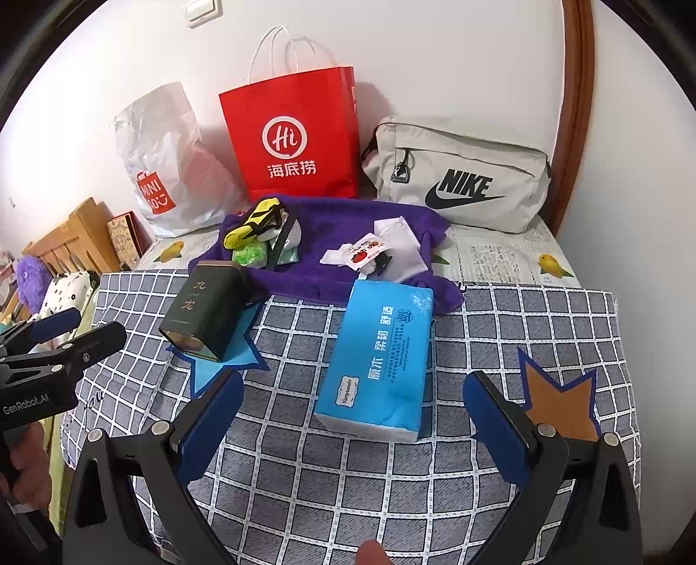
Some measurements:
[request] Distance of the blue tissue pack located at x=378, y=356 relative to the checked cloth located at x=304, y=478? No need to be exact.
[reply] Just about 14 cm.
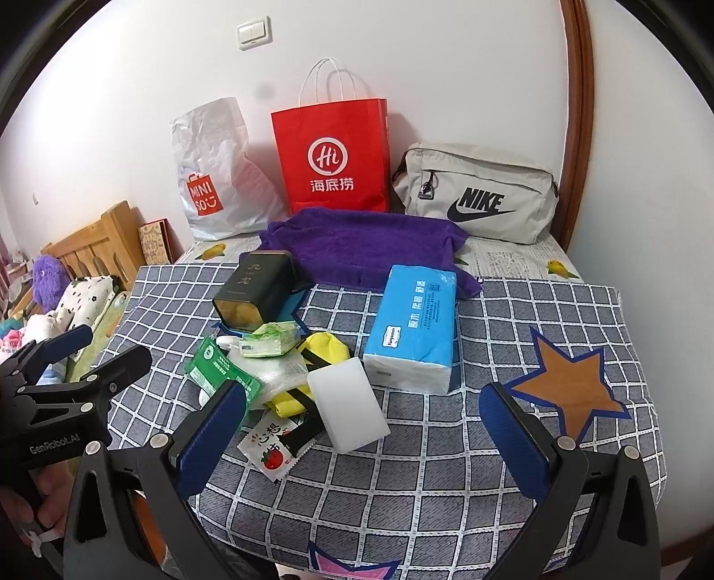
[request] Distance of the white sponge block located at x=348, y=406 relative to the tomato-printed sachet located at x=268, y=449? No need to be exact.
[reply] Just about 10 cm.
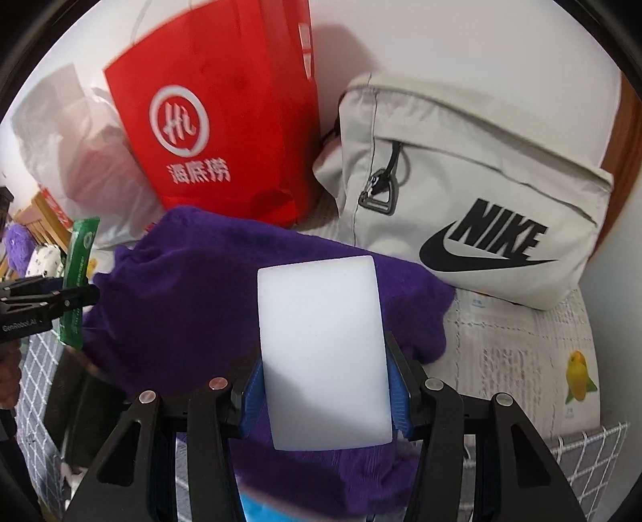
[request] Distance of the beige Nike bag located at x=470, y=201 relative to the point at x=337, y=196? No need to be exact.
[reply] Just about 14 cm.
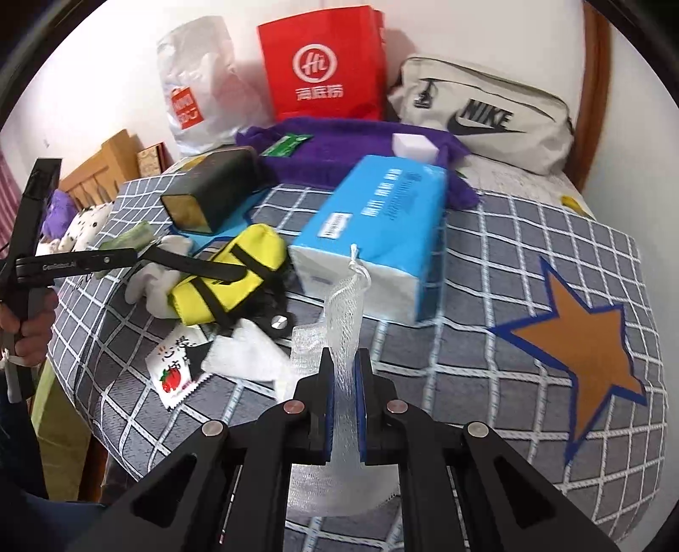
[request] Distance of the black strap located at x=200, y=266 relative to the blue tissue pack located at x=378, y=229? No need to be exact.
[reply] Just about 16 cm.
